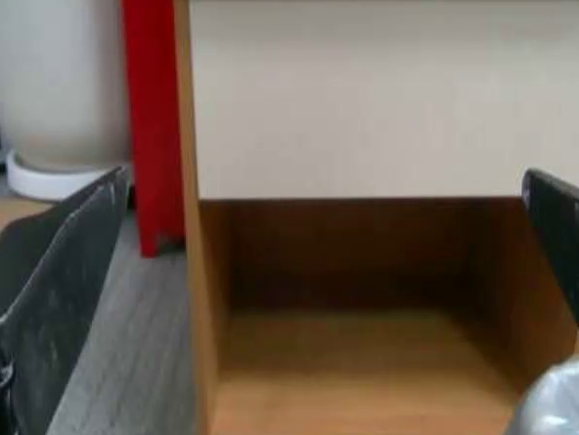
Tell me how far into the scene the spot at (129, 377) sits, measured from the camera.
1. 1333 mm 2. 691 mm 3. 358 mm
2.
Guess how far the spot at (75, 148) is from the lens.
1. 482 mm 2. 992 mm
2.
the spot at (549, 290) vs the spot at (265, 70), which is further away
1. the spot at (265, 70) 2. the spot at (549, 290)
2.
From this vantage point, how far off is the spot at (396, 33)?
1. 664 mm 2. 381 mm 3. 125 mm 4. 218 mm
2.
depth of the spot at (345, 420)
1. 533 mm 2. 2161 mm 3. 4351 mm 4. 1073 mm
1.
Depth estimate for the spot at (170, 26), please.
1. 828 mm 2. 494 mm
1.
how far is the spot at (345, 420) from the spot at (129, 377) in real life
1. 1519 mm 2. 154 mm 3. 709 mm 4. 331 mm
4.
